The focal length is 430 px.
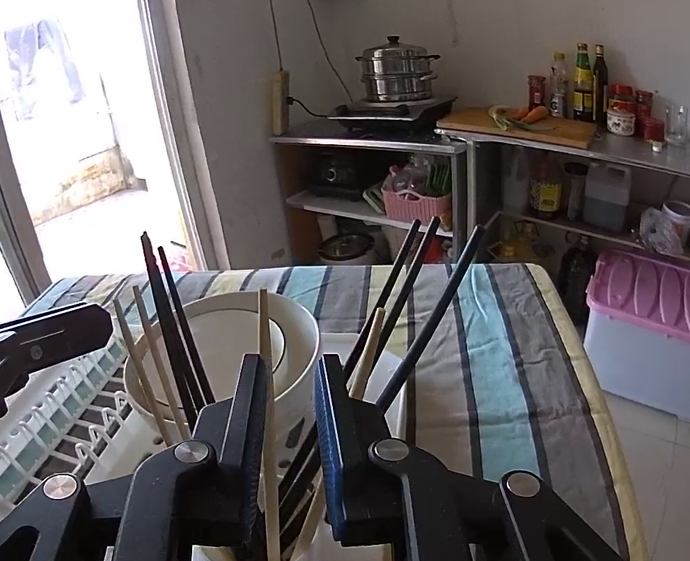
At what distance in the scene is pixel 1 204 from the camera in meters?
0.91

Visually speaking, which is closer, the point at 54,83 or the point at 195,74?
the point at 195,74

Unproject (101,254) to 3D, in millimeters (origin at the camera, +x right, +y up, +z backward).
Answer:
(-1560, 156, -2445)

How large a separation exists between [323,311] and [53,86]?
113.49 inches

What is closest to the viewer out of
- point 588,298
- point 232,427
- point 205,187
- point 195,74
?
point 232,427

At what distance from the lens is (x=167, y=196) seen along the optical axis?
5.060ft

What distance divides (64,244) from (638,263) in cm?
324.4

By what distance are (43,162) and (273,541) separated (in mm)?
3051

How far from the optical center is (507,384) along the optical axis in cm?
35.9

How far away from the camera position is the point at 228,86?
51.17 inches

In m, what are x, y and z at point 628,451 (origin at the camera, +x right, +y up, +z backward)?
(0.824, -0.485, -0.956)

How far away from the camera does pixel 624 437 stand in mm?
997

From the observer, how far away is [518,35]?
4.059 ft

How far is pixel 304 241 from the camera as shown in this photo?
177.1 cm

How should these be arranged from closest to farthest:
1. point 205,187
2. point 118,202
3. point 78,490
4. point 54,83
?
point 78,490, point 205,187, point 54,83, point 118,202

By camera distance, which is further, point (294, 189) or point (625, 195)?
point (294, 189)

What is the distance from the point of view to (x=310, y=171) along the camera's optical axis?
5.381 ft

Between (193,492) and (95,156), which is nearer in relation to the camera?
(193,492)

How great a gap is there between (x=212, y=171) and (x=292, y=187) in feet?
1.21

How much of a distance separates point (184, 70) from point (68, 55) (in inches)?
76.11

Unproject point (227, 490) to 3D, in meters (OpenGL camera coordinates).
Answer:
(-0.021, -0.040, -0.071)

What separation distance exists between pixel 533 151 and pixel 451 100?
33.5cm

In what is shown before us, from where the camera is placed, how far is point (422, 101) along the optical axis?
128.5 centimetres
